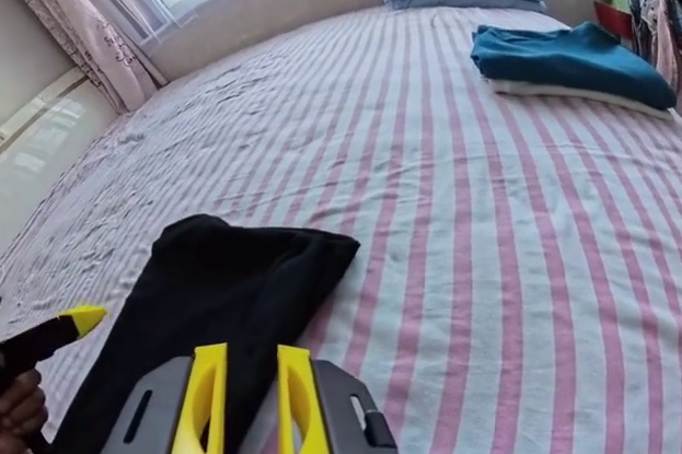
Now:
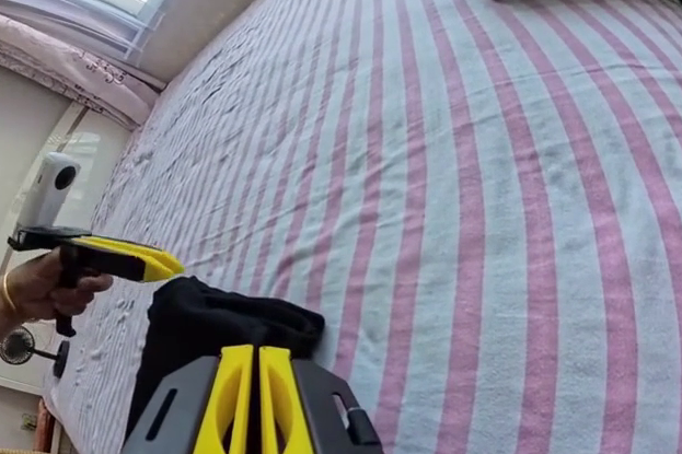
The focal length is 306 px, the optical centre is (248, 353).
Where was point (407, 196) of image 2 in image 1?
[419, 188]
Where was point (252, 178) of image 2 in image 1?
[278, 162]
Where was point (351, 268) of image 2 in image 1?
[377, 221]
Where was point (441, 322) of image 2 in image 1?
[445, 250]
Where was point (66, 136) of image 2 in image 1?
[54, 99]
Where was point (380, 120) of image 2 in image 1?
[401, 144]
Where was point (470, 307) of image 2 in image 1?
[463, 244]
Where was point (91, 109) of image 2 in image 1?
[89, 81]
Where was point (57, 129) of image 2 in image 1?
[50, 88]
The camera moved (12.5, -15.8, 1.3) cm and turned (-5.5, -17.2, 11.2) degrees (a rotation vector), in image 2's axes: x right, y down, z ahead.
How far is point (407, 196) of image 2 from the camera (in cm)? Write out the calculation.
Same point in image 1: (419, 188)
Lens distortion: too large to triangulate
Depth ≈ 22.3 cm
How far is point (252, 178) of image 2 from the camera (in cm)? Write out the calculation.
Same point in image 1: (278, 162)
Lens distortion: too large to triangulate
Depth ≈ 45.7 cm
